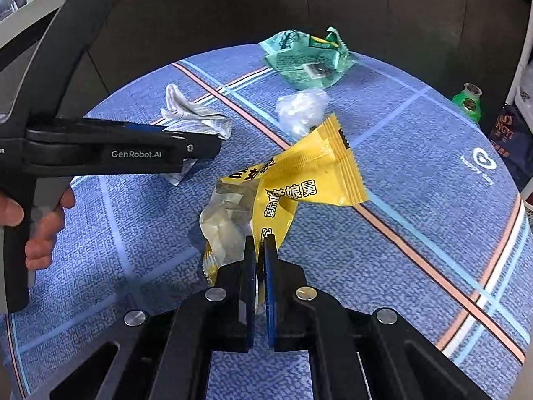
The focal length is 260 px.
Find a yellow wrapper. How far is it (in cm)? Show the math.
Pixel: (318, 168)
Endpoints: (252, 213), (353, 155)
Span in pixels = √((353 - 252)² + (213 - 155)²) = 116 px
Actual span ≈ 5.6 cm
Depth = focal length × actual span / span in pixels = 260 × 5.6 / 116 = 12.6 cm
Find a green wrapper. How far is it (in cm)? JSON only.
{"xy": [308, 61], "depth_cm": 26.4}
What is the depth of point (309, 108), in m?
0.20
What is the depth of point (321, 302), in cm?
7.4
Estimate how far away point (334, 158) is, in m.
0.12
